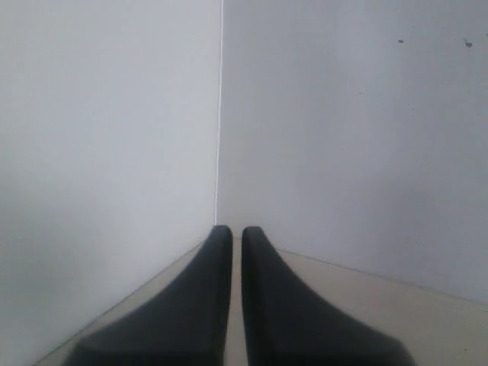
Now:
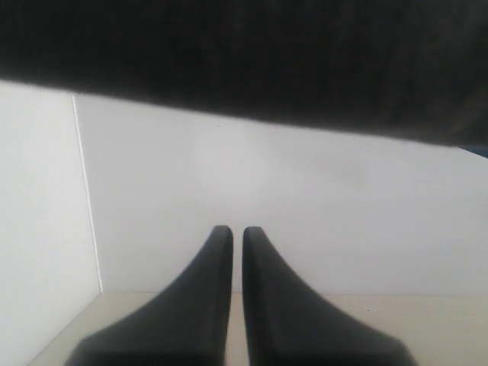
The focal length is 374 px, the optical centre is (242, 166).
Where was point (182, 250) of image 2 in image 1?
[297, 212]
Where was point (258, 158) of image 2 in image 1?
[398, 134]
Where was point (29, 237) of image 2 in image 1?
[170, 170]
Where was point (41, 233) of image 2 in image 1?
[179, 169]
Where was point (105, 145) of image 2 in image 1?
[242, 97]
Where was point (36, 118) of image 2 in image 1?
[190, 63]
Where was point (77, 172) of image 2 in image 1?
[214, 119]
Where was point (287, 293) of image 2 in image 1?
on the gripper
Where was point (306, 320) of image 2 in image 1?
on the gripper
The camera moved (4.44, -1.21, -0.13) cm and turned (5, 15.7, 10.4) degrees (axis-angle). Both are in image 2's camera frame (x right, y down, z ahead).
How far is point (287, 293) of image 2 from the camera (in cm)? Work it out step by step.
Match in image 1: it moves with the camera, so can't triangulate
Estimated depth: about 7.6 cm
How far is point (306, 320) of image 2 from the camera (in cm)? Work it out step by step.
Match in image 1: it moves with the camera, so can't triangulate
Estimated depth: about 6.5 cm
